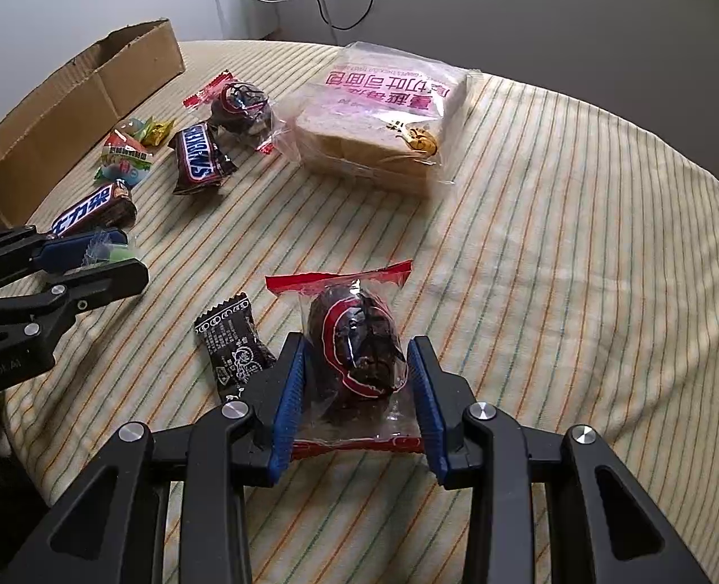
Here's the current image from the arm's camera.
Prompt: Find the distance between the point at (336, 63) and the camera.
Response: 0.190 meters

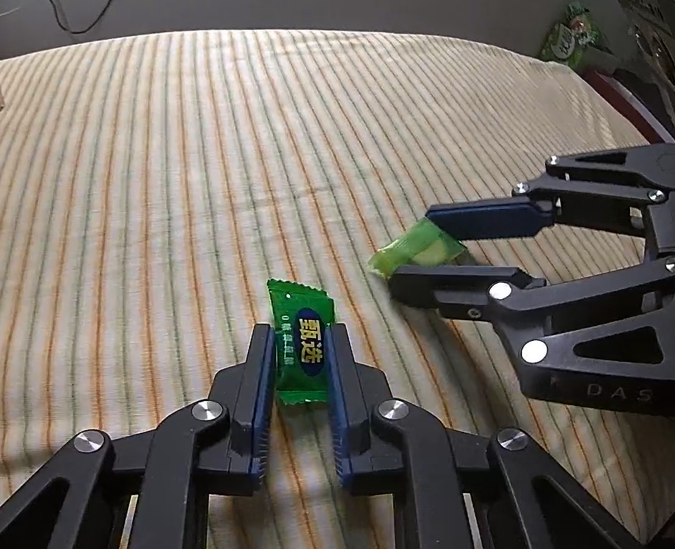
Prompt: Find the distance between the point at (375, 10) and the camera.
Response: 0.584 meters

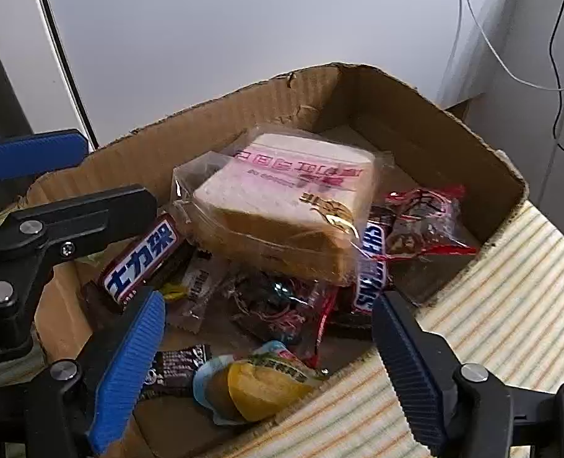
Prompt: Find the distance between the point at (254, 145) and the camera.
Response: 0.228 meters

